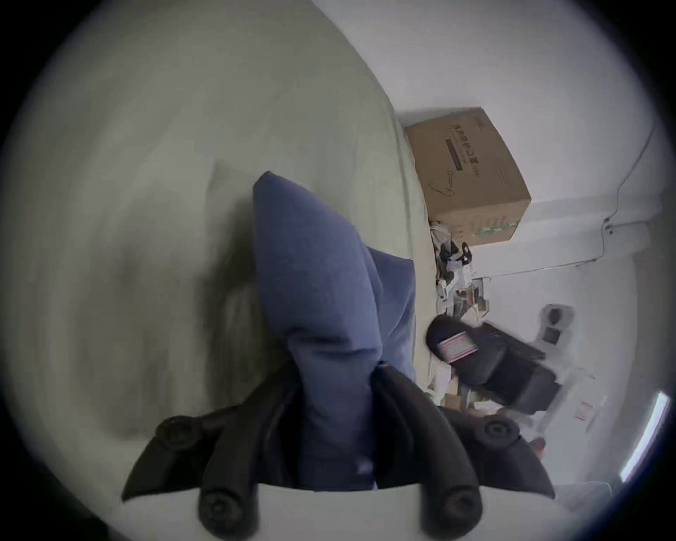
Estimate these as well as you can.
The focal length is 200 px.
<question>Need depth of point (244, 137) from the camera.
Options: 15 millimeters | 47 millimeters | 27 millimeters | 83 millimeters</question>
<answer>83 millimeters</answer>
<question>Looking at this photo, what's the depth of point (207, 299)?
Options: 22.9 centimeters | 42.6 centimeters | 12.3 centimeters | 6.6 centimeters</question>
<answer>6.6 centimeters</answer>
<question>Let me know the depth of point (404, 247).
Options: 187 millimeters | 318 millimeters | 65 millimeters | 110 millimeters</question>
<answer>318 millimeters</answer>
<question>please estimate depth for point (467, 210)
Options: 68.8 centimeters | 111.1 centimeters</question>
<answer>68.8 centimeters</answer>
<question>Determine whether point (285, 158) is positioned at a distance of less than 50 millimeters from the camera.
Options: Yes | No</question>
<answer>No</answer>
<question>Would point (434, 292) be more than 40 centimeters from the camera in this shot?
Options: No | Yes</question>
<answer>Yes</answer>
